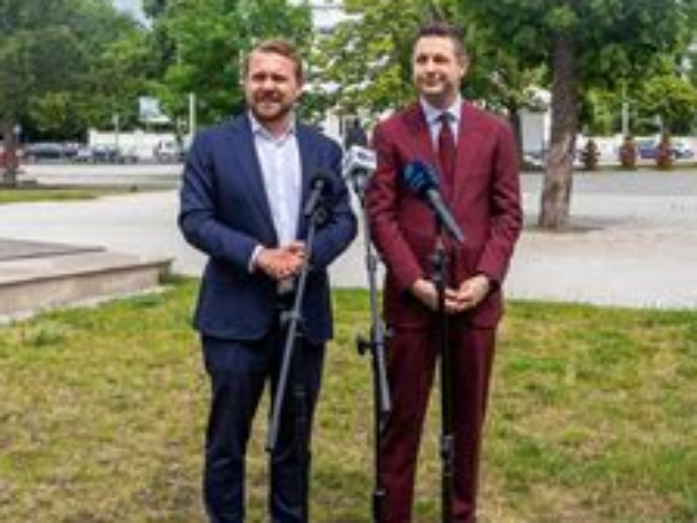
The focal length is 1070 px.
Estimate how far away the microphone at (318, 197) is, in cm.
322.7
